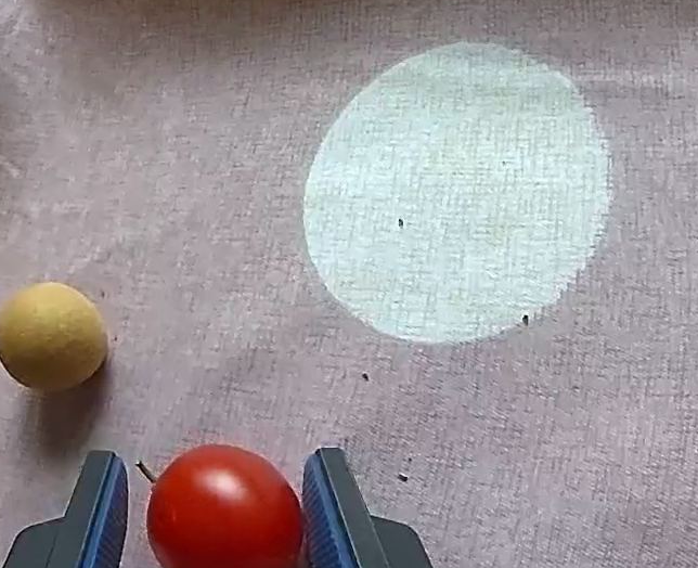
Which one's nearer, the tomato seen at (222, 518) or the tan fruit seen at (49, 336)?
the tomato
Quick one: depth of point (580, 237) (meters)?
0.130 m
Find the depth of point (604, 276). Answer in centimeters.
12.6 cm
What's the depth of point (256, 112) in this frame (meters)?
0.165 m
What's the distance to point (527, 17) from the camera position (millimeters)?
146 mm
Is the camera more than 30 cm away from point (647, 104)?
nope
